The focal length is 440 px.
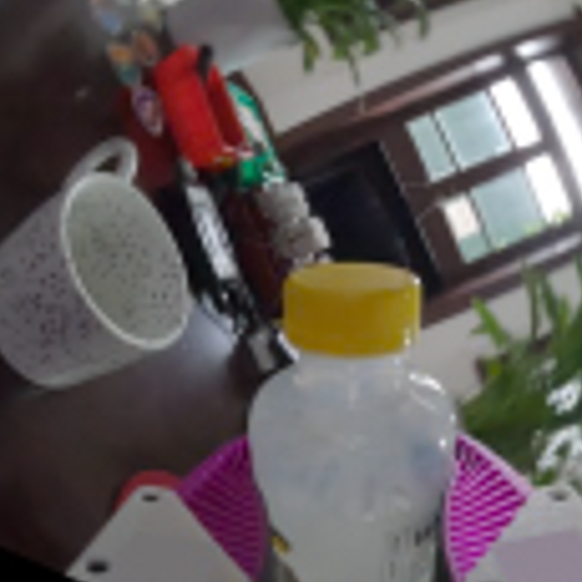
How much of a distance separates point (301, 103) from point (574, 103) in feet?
7.493

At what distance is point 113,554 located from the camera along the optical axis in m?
0.074

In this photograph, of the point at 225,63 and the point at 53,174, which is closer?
the point at 53,174

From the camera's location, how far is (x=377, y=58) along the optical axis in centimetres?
295.8

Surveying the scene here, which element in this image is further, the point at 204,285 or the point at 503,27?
the point at 503,27

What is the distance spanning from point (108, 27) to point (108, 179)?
1.026ft

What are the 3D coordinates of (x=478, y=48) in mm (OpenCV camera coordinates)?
(1361, -1804, 2725)

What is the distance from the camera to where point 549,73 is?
2.869 metres

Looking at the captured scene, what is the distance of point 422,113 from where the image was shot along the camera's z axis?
3.216 meters

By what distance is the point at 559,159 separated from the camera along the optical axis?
2.991 metres

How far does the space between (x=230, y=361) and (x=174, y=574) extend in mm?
347

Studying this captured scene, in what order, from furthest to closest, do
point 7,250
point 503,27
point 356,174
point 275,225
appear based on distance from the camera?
1. point 503,27
2. point 356,174
3. point 275,225
4. point 7,250

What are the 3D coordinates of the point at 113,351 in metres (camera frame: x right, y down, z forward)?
(-0.080, 0.028, 0.187)

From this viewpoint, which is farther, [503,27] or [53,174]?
[503,27]

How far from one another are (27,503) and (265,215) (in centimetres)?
44.2

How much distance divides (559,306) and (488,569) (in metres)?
0.716

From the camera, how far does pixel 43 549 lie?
6.25 inches

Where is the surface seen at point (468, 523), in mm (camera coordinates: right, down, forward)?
(38, 54, 85)

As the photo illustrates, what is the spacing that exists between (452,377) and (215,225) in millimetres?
3164

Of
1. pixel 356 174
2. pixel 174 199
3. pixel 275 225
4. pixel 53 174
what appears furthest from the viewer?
pixel 356 174

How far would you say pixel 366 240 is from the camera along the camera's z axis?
991mm

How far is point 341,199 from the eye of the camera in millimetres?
1030

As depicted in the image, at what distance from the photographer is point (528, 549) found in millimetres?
71
